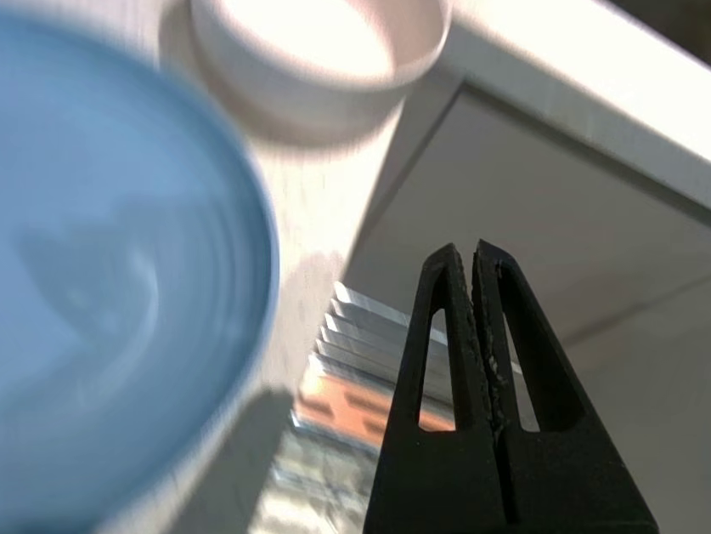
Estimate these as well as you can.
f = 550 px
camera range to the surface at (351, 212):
0.278 m
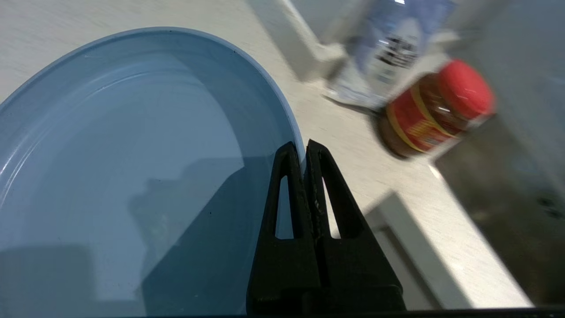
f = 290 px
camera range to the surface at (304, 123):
0.355 m
